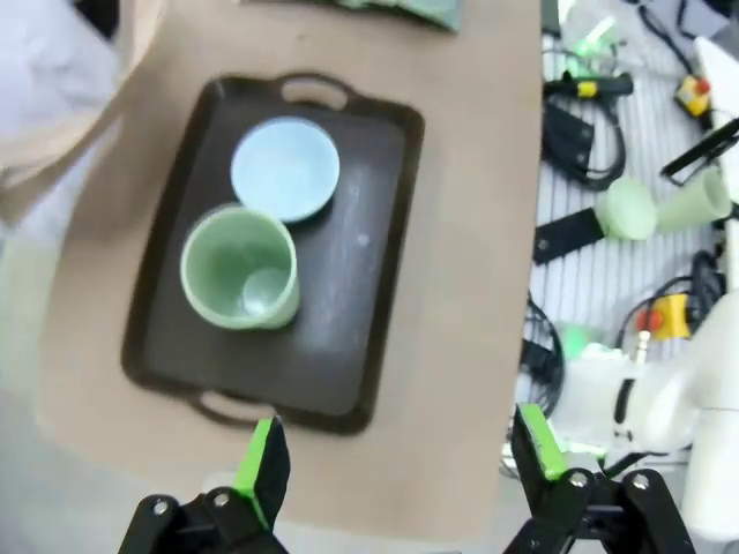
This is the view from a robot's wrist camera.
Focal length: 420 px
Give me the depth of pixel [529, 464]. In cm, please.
The camera sees pixel [529, 464] at a depth of 10.7 cm.

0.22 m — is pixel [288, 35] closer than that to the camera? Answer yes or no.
no

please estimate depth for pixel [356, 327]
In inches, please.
Pixel [356, 327] is at a depth of 17.9 in.

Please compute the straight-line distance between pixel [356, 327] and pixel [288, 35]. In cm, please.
A straight line from pixel [356, 327] to pixel [288, 35] would be 41.8 cm long.

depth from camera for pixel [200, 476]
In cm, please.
The distance between the lens and pixel [200, 476] is 41.0 cm.

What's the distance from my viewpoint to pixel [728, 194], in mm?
Along the camera's viewing axis, pixel [728, 194] is 538 mm out.

